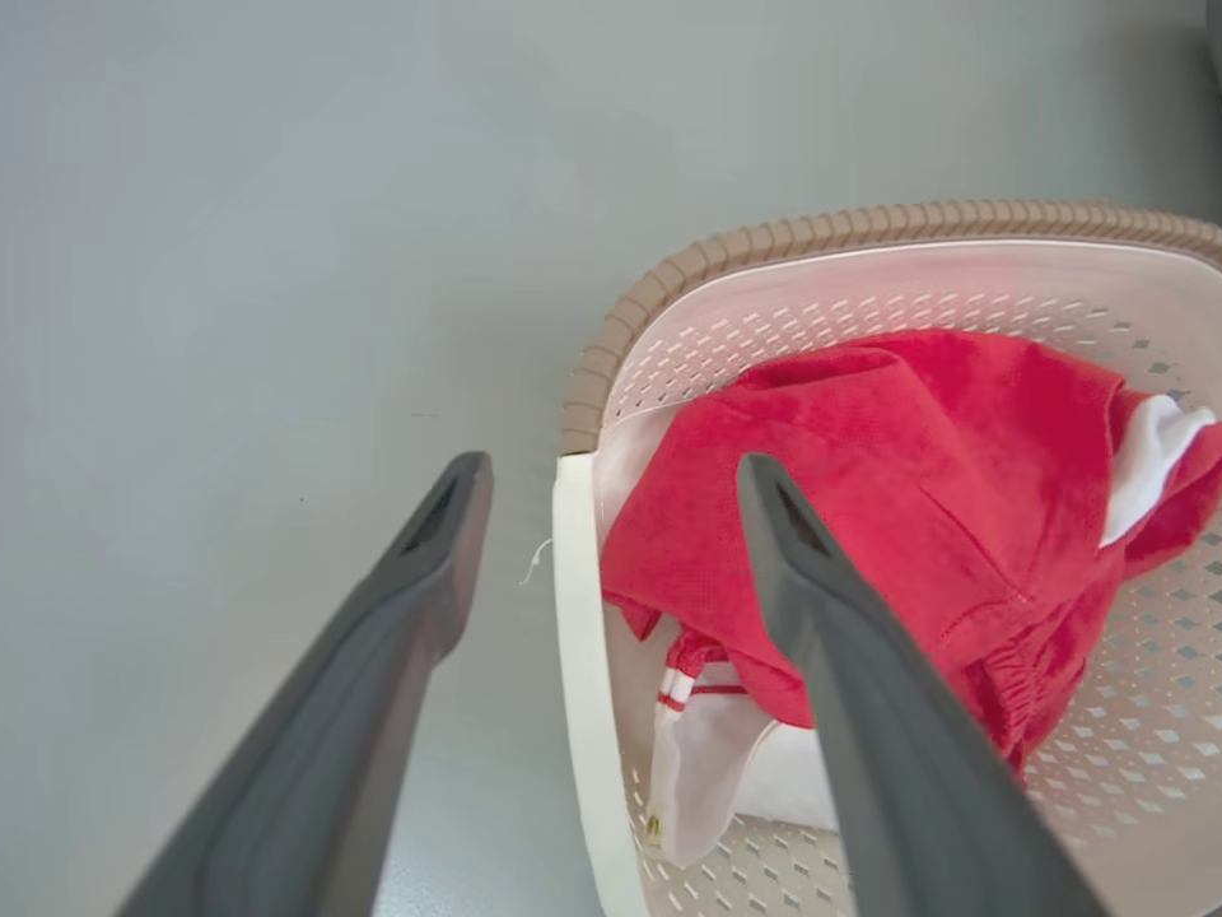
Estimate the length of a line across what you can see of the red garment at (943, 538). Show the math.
True size ≈ 16.5 cm
Opposite edges: (703, 396), (1099, 631)
Size in the image = √((1099 - 703)² + (631 - 396)²) = 460 px
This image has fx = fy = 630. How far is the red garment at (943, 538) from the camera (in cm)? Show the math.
Distance from the camera = focal length × true size / size in the image = 630 × 16.5 / 460 = 22.6 cm
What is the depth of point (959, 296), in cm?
24.0
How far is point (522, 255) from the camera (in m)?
0.32
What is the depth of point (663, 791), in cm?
21.4
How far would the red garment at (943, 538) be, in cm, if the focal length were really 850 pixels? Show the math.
Distance from the camera = focal length × true size / size in the image = 850 × 16.5 / 460 = 30.5 cm
